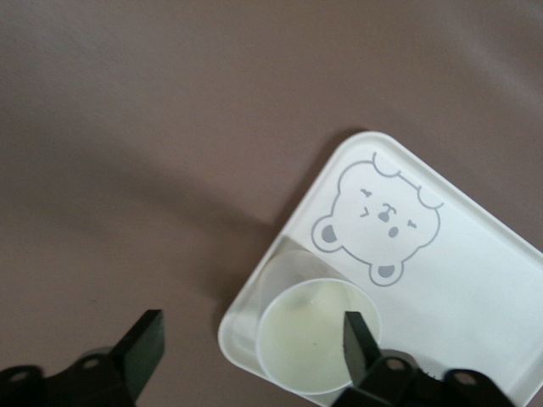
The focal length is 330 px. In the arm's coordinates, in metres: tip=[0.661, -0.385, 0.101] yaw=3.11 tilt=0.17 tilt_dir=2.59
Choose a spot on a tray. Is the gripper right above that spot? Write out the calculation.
Tray: pixel (453, 281)
Going straight down, the gripper lands at: (242, 263)
Offset right in the picture ≈ 0.186 m
Offset up in the picture ≈ -0.028 m
Picture right, in the arm's axes = (cos(yaw), sin(yaw)) = (cos(3.11), sin(3.11)) = (-1.000, 0.032)
Picture up, in the arm's axes = (-sin(yaw), cos(yaw)) = (-0.032, -1.000)
Move = offset right × picture right + offset up × picture up = 0.186 × (-1.000, 0.032) + (-0.028) × (-0.032, -1.000) = (-0.185, 0.034) m
Goal = tip + move = (0.661, -0.385) + (-0.185, 0.034) = (0.476, -0.351) m
Length of the move = √((-0.185)² + 0.034²) = 0.188 m
Lined up (within 0.02 m)? 0.188 ≥ 0.02, so no
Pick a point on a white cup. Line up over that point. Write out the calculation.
White cup: pixel (308, 297)
Going straight down, the gripper lands at: (242, 263)
Offset right in the picture ≈ 0.052 m
Offset up in the picture ≈ -0.029 m
Picture right, in the arm's axes = (cos(yaw), sin(yaw)) = (cos(3.11), sin(3.11)) = (-1.000, 0.032)
Picture up, in the arm's axes = (-sin(yaw), cos(yaw)) = (-0.032, -1.000)
Move = offset right × picture right + offset up × picture up = 0.052 × (-1.000, 0.032) + (-0.029) × (-0.032, -1.000) = (-0.051, 0.031) m
Goal = tip + move = (0.661, -0.385) + (-0.051, 0.031) = (0.610, -0.354) m
Length of the move = √((-0.051)² + 0.031²) = 0.060 m
Lined up already (within 0.02 m)? 0.060 ≥ 0.02, so no
